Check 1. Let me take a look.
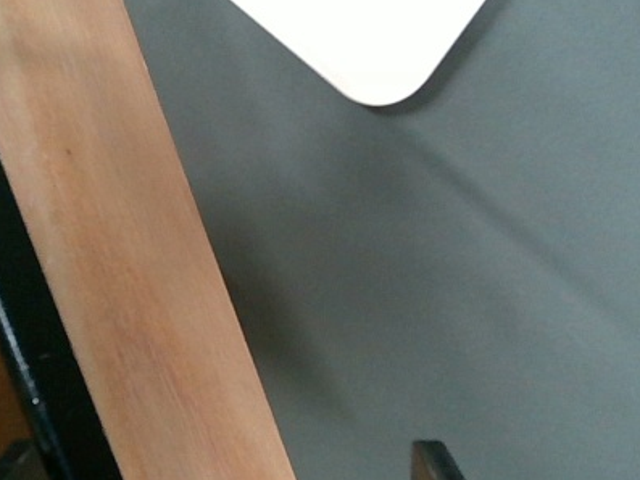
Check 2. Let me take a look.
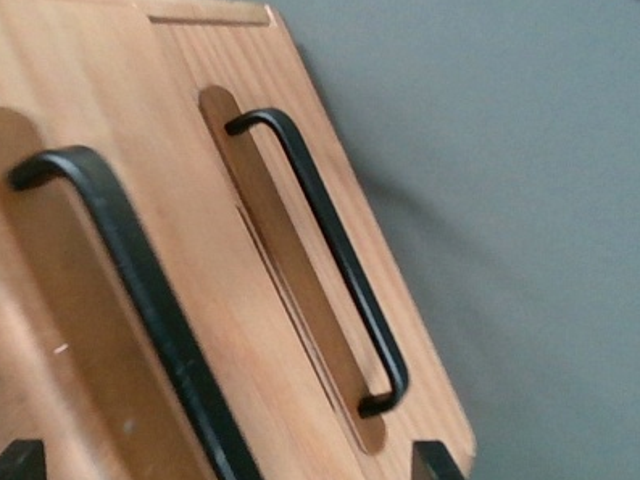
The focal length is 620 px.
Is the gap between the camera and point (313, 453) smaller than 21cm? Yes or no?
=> No
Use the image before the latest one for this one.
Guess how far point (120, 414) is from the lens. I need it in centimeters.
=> 17.7
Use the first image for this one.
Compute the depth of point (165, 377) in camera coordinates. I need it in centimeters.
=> 19.5
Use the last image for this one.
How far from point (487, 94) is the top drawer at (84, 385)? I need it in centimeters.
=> 29.4
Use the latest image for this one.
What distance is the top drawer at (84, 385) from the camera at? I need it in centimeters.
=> 17.9
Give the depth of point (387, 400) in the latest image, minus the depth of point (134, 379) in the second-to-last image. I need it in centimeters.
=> 13.2
